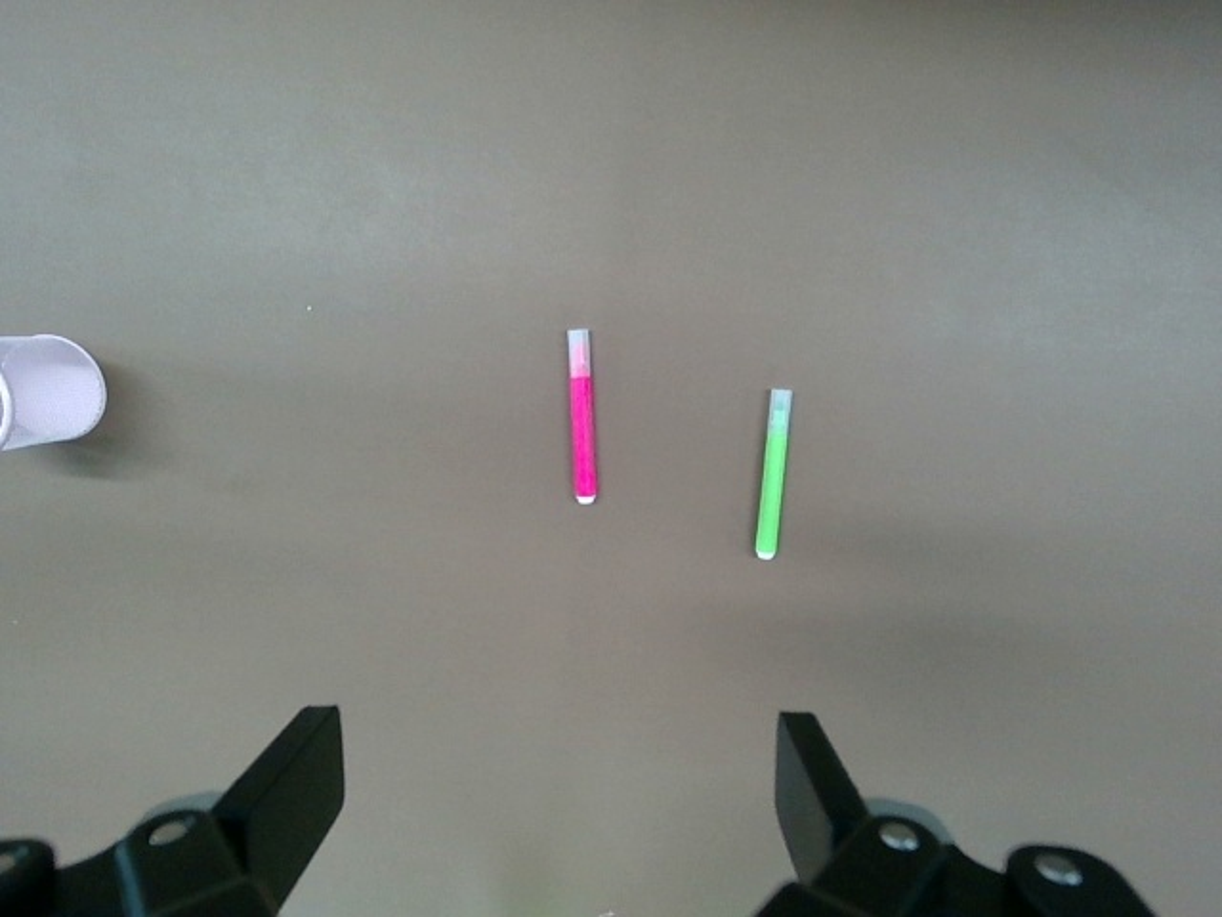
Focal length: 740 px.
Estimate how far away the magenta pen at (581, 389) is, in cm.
55.7
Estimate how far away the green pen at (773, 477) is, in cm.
57.0
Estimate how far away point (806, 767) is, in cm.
12.5
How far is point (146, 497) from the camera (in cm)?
58.2
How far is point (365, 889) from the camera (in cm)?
63.9
